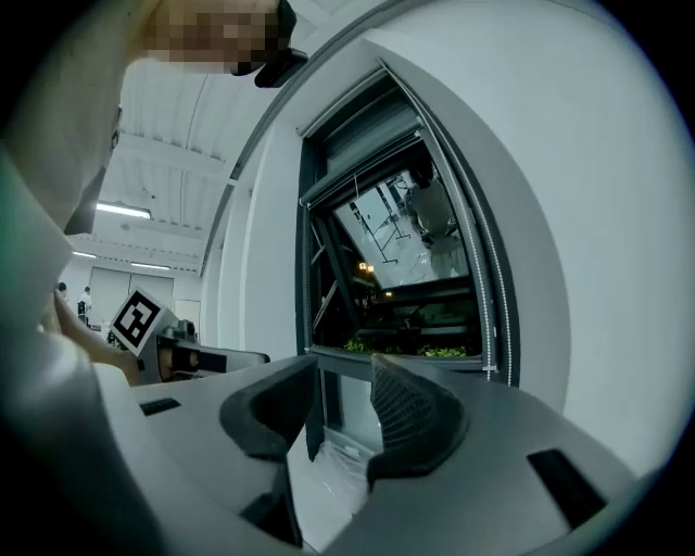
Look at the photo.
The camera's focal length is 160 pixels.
Question: From this vantage point, how far off is pixel 286,240?
[a] 160 cm
[b] 40 cm
[c] 322 cm
[d] 80 cm
Answer: [d] 80 cm

Question: how far away is pixel 218,321 from the camera in this shot
[a] 120 cm
[b] 80 cm
Answer: [a] 120 cm

Question: Depth estimate for pixel 450,366, please.
[a] 19 cm
[b] 36 cm
Answer: [b] 36 cm

